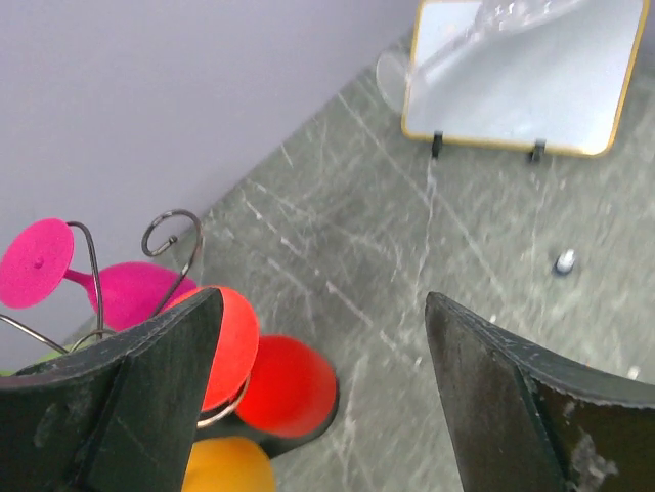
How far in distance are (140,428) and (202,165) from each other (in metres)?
0.624

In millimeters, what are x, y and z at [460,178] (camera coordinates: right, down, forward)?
(208, -109, 622)

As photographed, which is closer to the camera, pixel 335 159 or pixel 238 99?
pixel 238 99

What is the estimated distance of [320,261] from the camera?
627 mm

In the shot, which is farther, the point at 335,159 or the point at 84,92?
the point at 335,159

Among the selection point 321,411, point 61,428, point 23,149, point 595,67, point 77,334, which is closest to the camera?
point 61,428

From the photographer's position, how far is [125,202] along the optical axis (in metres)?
0.617

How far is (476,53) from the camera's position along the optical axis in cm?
59.3

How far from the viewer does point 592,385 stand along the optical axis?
0.070m

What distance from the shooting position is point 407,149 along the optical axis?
2.206ft

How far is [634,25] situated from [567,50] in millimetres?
76

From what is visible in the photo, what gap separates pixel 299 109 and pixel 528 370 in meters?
0.717

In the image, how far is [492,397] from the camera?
9.8cm

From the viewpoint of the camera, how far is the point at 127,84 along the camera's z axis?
512 millimetres

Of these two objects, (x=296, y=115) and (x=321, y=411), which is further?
(x=296, y=115)

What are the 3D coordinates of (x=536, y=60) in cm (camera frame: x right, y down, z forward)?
(30.0, -26.7, 56.6)

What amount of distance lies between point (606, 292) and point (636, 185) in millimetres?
167

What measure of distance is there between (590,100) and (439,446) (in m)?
0.503

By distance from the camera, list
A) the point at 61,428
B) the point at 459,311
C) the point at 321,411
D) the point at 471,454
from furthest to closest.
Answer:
the point at 321,411
the point at 459,311
the point at 471,454
the point at 61,428

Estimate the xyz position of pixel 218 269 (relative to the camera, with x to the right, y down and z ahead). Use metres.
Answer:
(-0.181, 0.034, 0.673)

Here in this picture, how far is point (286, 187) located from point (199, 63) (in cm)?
23.9

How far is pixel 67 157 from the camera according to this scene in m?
0.520

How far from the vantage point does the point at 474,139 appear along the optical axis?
2.010 ft
